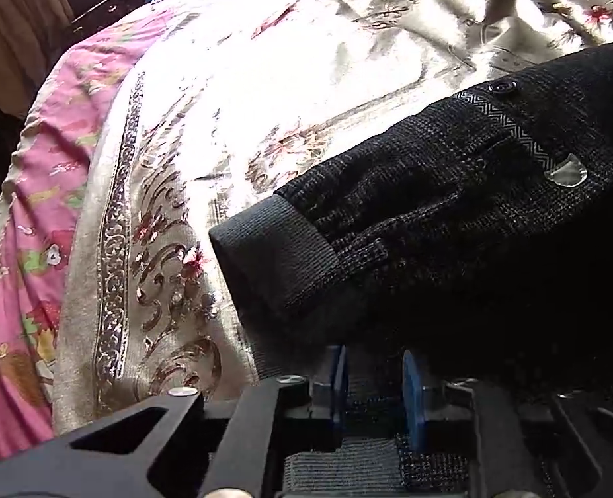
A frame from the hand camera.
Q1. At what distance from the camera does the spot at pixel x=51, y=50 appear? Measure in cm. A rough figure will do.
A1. It's about 173 cm away.

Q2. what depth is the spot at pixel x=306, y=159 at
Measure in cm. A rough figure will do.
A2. 34 cm from the camera.

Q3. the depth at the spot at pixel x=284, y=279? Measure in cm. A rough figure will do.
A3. 21 cm or so.

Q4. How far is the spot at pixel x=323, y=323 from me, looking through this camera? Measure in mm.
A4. Its depth is about 197 mm.

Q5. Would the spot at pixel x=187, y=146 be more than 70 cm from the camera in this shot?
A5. no

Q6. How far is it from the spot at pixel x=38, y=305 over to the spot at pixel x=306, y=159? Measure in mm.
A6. About 263 mm apart.

